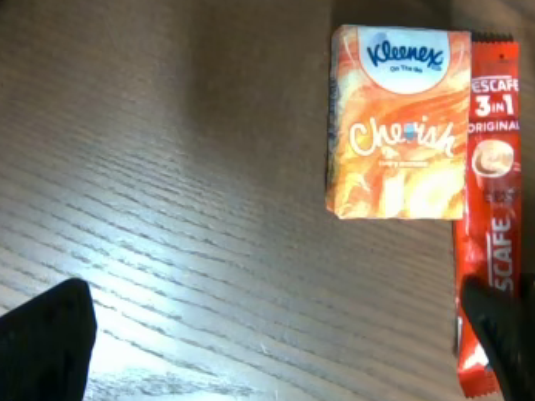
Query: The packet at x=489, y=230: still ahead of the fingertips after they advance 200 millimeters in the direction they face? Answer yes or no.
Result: no
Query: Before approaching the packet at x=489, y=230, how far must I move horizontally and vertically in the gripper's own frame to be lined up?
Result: right: 81 millimeters, down: 60 millimeters
